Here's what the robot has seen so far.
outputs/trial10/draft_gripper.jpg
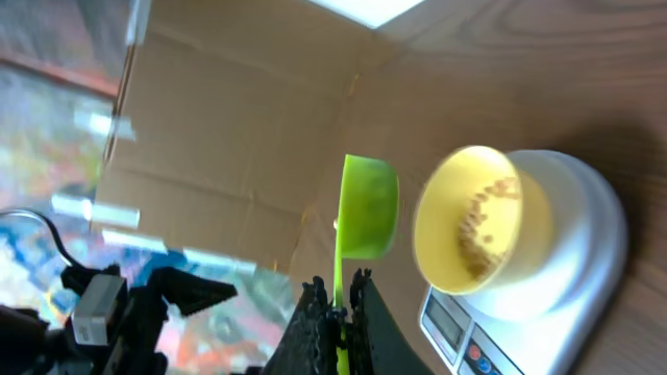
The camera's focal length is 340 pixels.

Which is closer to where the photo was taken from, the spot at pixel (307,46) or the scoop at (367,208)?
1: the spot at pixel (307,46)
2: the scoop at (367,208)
2
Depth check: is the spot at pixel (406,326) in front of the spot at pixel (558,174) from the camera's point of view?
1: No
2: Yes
1
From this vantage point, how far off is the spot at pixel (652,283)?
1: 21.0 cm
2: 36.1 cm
1
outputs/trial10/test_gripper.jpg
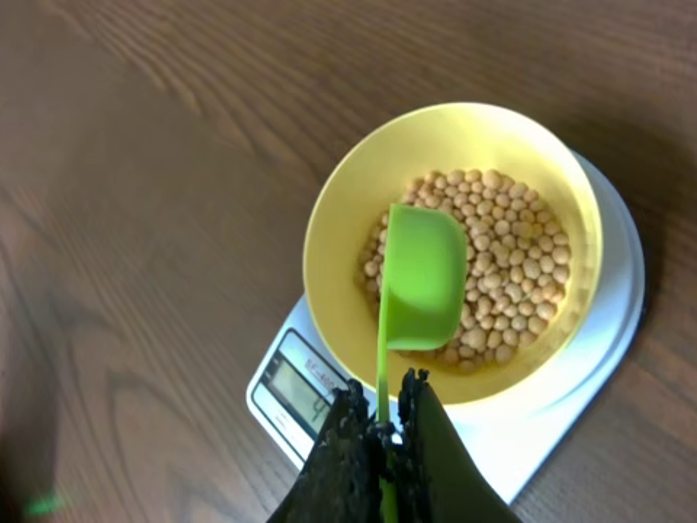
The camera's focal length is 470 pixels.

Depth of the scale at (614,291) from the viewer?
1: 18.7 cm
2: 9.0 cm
1
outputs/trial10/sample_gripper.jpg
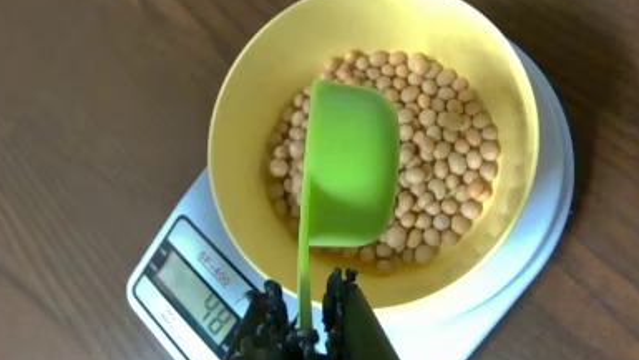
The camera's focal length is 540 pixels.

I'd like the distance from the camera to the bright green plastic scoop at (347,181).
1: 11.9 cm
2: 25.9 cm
1
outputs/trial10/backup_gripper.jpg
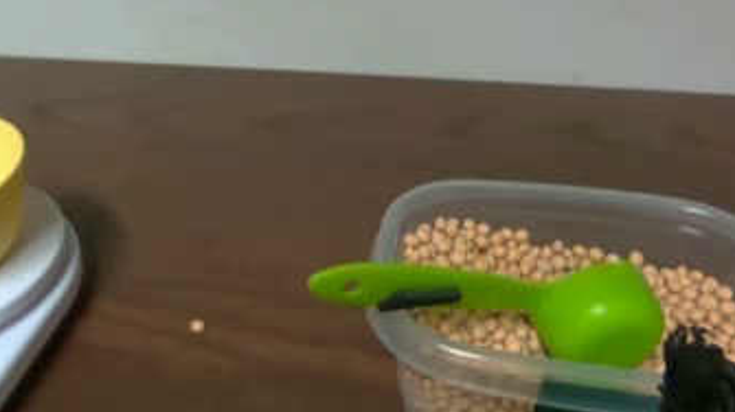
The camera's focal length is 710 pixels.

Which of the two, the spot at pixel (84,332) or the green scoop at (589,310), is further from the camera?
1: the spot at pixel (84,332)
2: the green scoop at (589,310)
1
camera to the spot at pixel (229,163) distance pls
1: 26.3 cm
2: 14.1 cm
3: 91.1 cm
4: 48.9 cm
4
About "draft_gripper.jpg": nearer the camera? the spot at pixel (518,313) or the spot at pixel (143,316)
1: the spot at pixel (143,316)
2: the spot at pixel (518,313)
2
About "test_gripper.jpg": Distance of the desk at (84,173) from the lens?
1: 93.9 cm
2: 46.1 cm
2
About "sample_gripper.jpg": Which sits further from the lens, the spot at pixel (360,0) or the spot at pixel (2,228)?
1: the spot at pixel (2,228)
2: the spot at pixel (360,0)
1
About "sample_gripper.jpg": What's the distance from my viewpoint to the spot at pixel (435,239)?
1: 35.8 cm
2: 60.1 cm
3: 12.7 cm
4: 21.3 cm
4
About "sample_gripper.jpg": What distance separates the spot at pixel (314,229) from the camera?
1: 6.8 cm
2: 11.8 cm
2
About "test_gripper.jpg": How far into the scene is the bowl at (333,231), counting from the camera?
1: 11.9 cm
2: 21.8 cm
2
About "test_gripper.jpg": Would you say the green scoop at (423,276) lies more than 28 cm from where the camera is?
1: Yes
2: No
2
